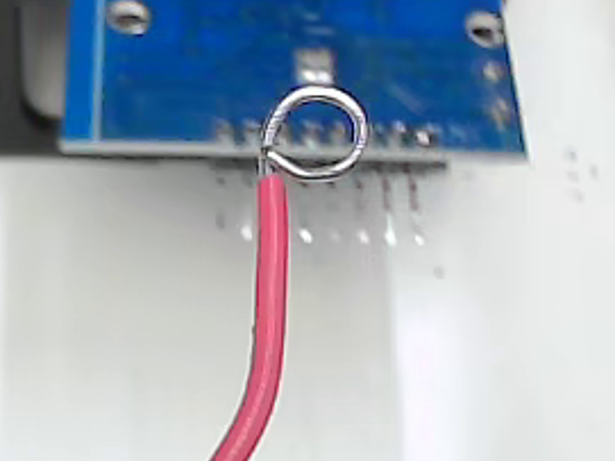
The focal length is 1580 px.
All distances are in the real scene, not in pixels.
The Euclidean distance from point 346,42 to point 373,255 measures 74mm.
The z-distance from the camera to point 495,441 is 344mm.
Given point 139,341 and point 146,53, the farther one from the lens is point 139,341.
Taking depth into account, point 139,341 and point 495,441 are 83mm apart.
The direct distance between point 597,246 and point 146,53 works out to 132mm.
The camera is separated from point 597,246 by 376mm.
